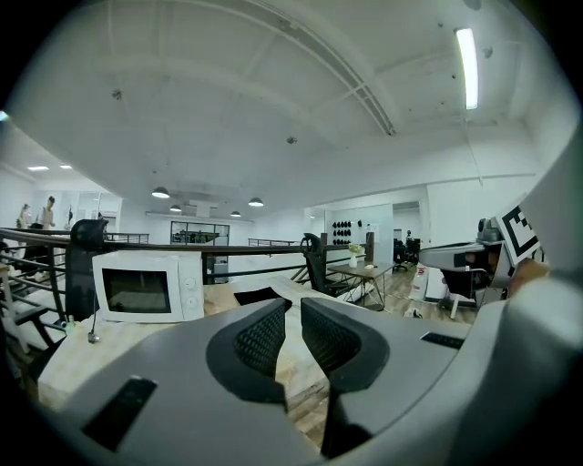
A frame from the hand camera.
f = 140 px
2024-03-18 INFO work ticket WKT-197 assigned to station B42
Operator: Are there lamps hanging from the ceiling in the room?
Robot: Yes, there are.
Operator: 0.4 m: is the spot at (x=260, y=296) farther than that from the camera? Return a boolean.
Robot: true
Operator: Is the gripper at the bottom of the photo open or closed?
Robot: It is open.
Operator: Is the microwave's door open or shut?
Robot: The microwave's door is shut.
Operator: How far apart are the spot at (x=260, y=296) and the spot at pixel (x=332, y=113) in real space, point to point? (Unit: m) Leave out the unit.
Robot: 3.26
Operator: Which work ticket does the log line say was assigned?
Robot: The log line says work ticket WKT-197 was assigned.
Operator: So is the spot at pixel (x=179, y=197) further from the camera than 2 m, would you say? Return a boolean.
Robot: true
